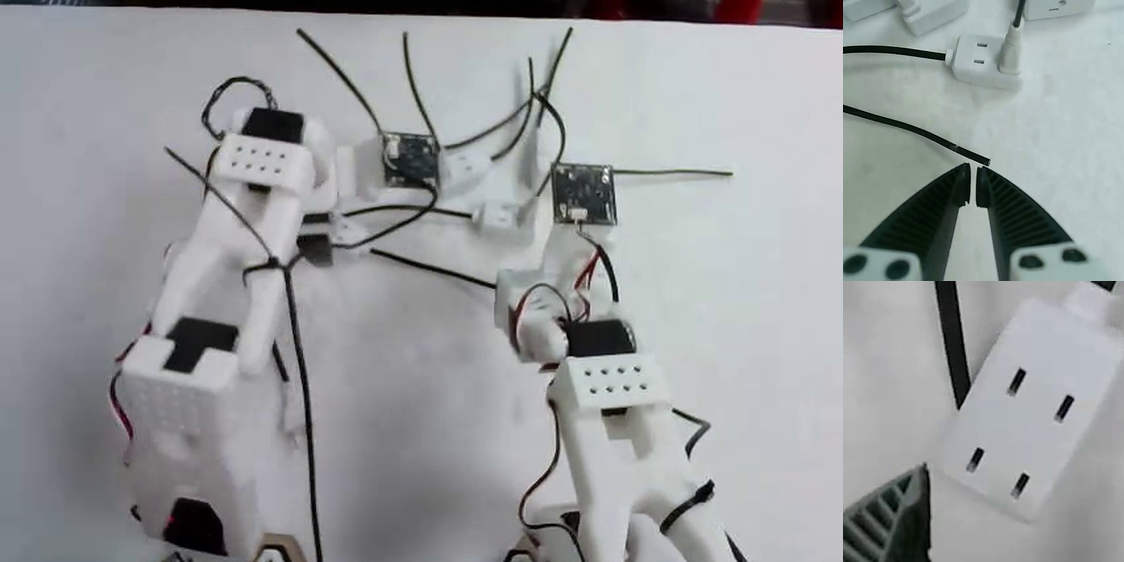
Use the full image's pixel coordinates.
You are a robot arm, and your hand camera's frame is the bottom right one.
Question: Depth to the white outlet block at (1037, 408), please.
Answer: Looks like 13.6 cm.

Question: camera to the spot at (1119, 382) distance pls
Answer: The depth is 14.2 cm.

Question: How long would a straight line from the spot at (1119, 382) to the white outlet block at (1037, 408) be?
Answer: Just about 2.1 cm.

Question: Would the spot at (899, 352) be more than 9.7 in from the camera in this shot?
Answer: no

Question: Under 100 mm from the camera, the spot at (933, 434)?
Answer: no

